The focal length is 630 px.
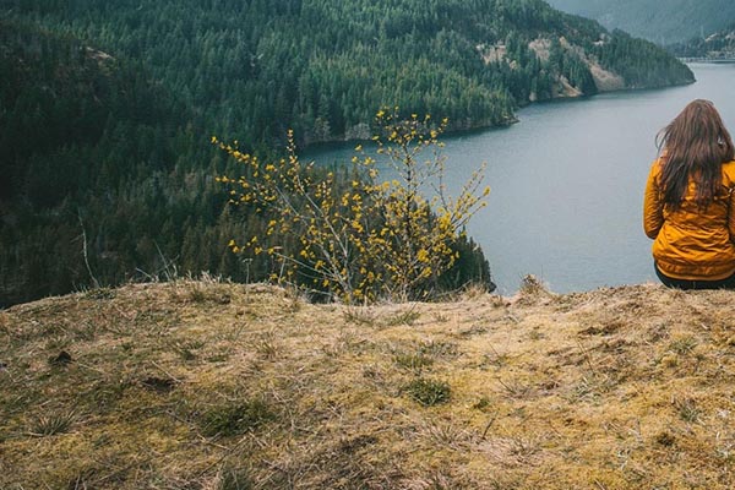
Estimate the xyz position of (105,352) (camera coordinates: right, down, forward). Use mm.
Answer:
(-2302, 943, 5566)

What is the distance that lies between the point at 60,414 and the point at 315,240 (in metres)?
8.39

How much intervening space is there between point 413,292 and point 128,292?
9217 millimetres

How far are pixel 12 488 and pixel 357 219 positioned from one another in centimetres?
1099

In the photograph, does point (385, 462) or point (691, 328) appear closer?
point (385, 462)

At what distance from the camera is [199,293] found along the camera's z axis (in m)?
6.93

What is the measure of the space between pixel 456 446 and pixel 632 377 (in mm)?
1470

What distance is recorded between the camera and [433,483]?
3541 millimetres

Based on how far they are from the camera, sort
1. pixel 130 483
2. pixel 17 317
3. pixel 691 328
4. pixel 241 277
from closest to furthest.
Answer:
pixel 130 483
pixel 691 328
pixel 17 317
pixel 241 277

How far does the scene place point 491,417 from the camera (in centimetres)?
427

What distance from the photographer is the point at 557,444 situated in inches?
151

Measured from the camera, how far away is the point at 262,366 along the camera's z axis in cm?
515

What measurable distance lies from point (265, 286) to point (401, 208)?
23.0ft

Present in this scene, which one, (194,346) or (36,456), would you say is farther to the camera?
(194,346)

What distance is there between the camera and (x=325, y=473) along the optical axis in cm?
373

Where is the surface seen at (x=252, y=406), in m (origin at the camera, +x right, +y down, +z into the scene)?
(-0.80, 1.13, 4.42)

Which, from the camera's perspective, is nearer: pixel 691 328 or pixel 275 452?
pixel 275 452

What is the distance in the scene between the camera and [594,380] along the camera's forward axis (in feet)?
14.9

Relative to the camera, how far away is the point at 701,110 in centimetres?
618

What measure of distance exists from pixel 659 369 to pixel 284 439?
8.76 ft

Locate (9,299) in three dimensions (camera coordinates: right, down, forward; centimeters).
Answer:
(-3796, 577, 6700)

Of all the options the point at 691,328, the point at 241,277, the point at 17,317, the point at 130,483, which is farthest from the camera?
the point at 241,277

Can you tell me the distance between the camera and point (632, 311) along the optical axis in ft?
18.4
